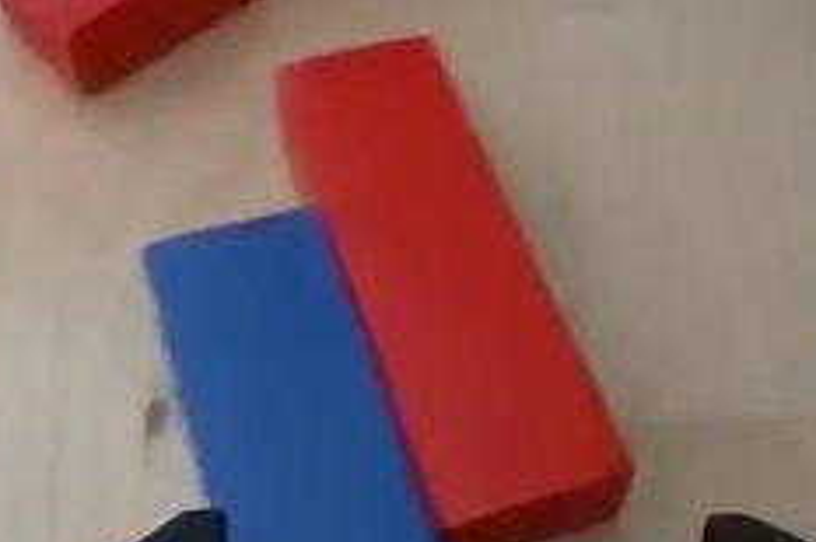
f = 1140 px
Which way, rightward or leftward in the camera's view, must the red bar at pixel [453, 284] be slid to knock into the blue bar at pixel [323, 522]?
=> leftward
Would a leftward swipe starting at the red bar at pixel [453, 284], as seen by the camera, head toward the blue bar at pixel [323, 522]?
=> yes
